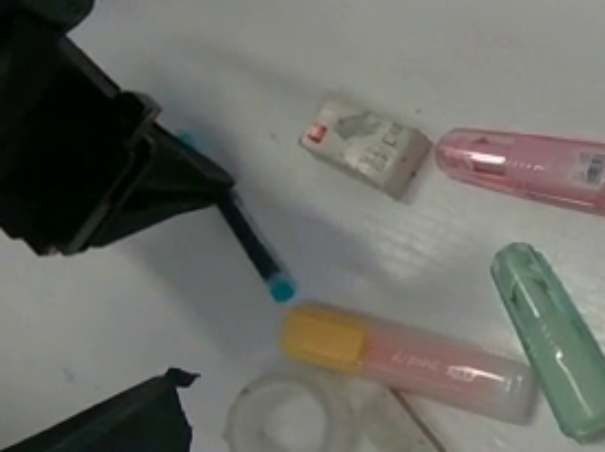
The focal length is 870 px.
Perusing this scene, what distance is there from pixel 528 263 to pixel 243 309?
0.468 ft

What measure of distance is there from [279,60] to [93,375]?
0.604 ft

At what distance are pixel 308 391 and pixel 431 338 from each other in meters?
0.061

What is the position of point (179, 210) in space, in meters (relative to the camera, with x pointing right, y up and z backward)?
(-0.054, 0.006, -0.410)

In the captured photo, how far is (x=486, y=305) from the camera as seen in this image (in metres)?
0.354

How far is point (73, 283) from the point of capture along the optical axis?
1.580 feet

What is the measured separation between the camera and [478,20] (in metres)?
0.400

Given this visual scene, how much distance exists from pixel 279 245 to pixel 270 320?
3.6 centimetres

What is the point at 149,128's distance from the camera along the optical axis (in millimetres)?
353

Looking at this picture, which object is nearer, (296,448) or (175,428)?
(175,428)

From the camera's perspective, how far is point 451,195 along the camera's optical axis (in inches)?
14.94

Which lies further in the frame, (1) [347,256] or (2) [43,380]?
(2) [43,380]

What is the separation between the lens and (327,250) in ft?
1.326

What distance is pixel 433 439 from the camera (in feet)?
1.126

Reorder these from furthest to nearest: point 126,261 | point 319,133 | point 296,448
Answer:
point 126,261, point 319,133, point 296,448

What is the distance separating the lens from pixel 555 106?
36.6 cm

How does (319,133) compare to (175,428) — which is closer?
(175,428)

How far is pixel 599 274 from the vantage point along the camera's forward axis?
0.332 m

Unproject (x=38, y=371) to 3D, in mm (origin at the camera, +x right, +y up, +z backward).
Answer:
(-134, -76, -475)

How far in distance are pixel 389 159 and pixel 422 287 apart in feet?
0.191

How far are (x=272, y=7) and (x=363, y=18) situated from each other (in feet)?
0.184

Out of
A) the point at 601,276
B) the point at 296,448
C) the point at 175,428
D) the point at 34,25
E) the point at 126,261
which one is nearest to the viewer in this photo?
the point at 175,428

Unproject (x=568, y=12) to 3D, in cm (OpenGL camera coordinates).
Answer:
(11.7, 9.6, -37.7)
